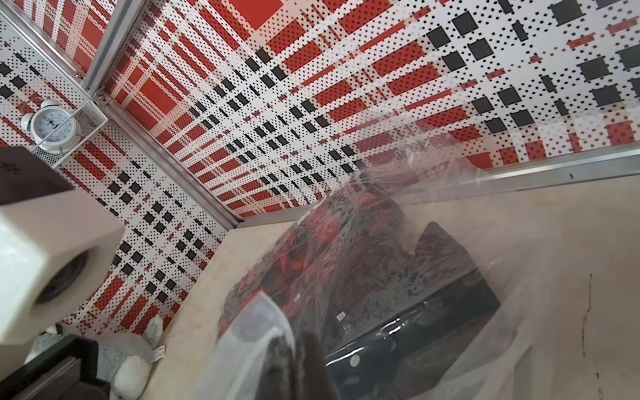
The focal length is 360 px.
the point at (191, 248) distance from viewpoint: 91 centimeters
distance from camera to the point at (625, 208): 34 centimeters
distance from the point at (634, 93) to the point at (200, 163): 76 centimeters
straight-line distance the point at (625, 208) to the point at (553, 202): 6 centimeters
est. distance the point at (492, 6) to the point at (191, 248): 80 centimeters
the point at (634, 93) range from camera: 37 centimeters
